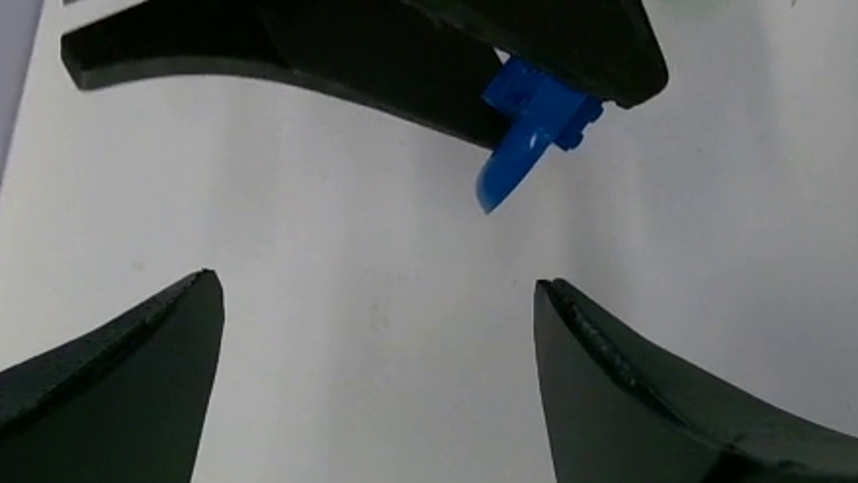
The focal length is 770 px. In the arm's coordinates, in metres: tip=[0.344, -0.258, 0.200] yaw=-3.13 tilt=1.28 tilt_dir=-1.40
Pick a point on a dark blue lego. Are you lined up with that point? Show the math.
Dark blue lego: pixel (550, 112)
Going straight down, the gripper lands at: (619, 397)
Offset right in the picture ≈ 0.030 m (as if seen from straight overhead; perspective puts the point's pixel left of the landing spot)
Offset up in the picture ≈ 0.042 m
Picture right, in the arm's axes = (cos(yaw), sin(yaw)) = (cos(-3.13), sin(-3.13)) = (-1.000, -0.012)
Picture up, in the arm's axes = (-sin(yaw), cos(yaw)) = (0.012, -1.000)
Move = offset right × picture right + offset up × picture up = 0.030 × (-1.000, -0.012) + 0.042 × (0.012, -1.000) = (-0.029, -0.042) m
New position = tip + move = (0.344, -0.258) + (-0.029, -0.042) = (0.315, -0.300) m
Distance to move = √((-0.029)² + (-0.042)²) = 0.051 m
Lined up (within 0.02 m)? 0.051 ≥ 0.02, so no
